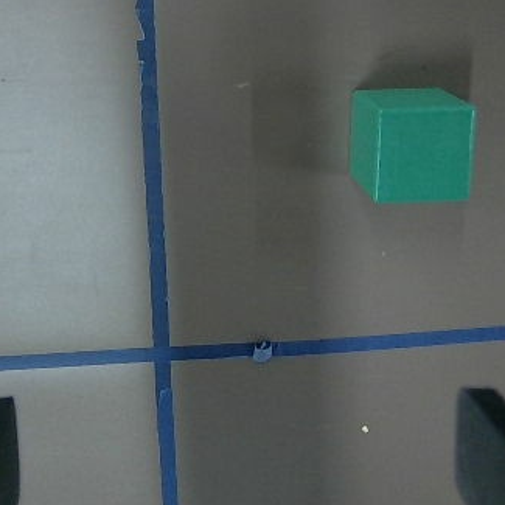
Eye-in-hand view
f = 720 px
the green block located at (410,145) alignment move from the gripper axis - Right 108 millimetres, up 38 millimetres.
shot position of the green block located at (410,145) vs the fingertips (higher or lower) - Higher.
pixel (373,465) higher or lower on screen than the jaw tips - Lower.
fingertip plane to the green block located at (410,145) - 211 millimetres.
